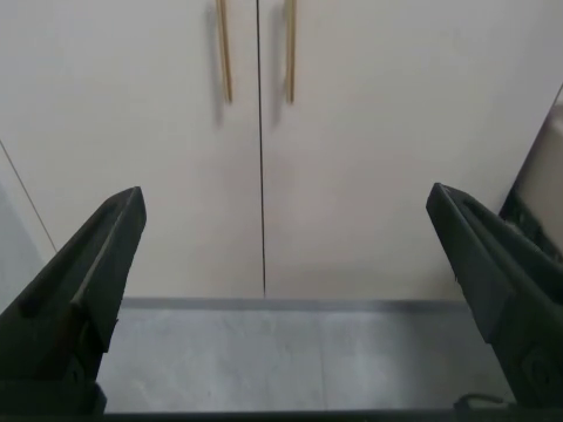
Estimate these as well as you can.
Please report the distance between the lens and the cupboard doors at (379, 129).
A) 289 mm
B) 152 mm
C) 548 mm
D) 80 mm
C

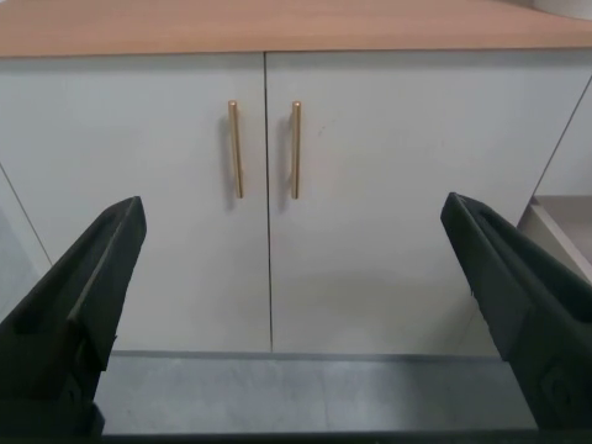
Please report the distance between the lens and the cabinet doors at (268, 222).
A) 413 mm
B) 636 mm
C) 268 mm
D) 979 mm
B

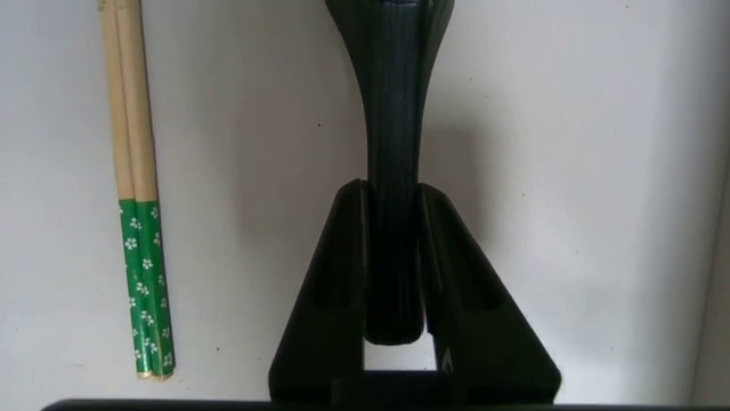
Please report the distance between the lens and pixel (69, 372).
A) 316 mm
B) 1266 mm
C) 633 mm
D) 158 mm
D

